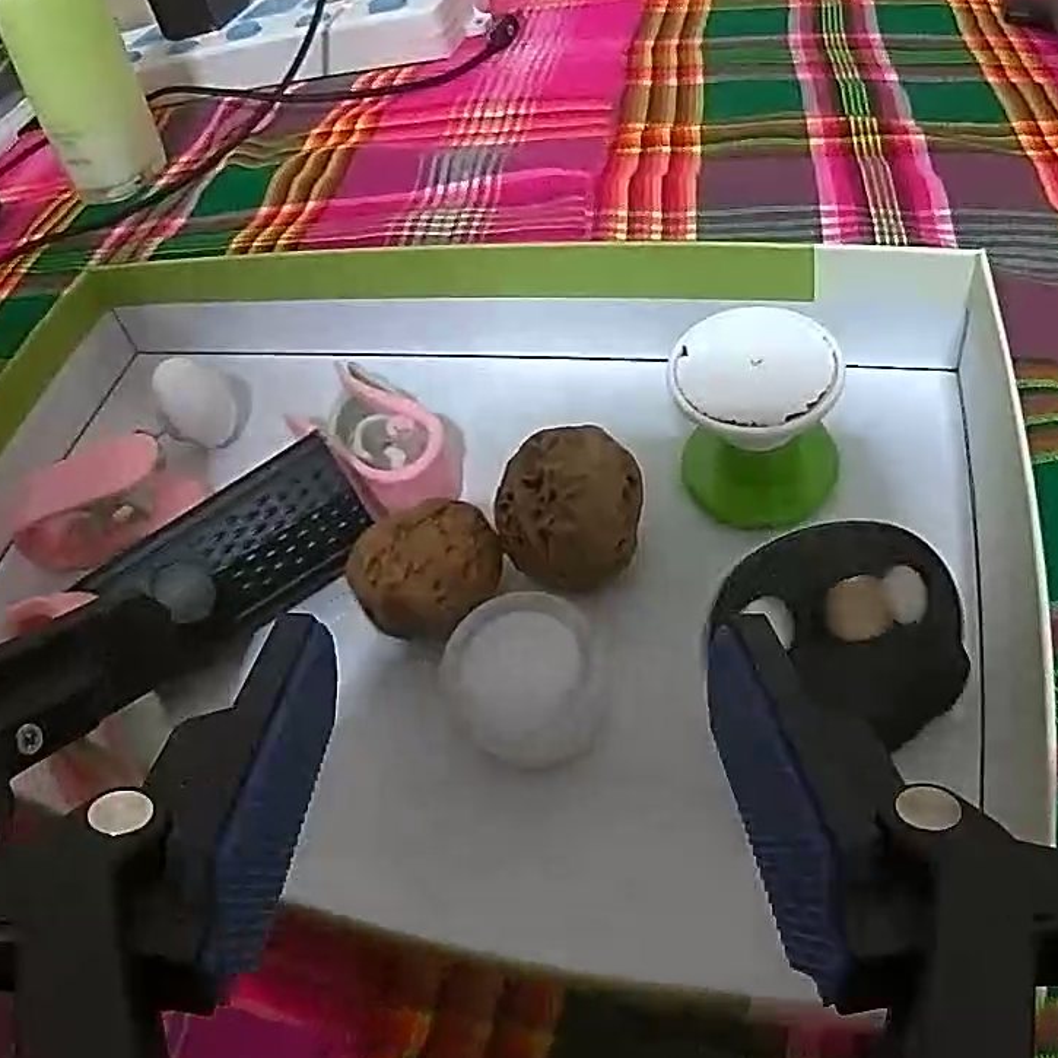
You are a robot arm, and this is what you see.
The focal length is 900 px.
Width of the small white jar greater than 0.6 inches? Yes
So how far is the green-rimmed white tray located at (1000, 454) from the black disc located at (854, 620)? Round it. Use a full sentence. The distance of the green-rimmed white tray from the black disc is about 2 inches.
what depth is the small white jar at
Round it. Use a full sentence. The distance from the camera to the small white jar is 6 inches.
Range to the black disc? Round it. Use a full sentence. The camera sees the black disc at a depth of 5 inches.
